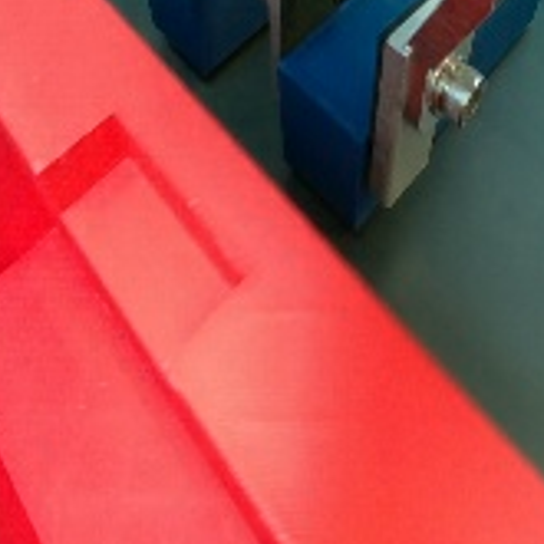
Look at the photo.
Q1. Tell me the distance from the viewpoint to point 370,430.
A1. 3.0 in

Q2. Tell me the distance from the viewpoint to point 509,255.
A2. 5.7 in

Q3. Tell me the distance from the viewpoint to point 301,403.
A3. 3.1 in

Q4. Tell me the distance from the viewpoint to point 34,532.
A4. 4.7 in

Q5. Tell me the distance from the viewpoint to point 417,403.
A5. 3.0 in

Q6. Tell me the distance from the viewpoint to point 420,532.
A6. 2.7 in

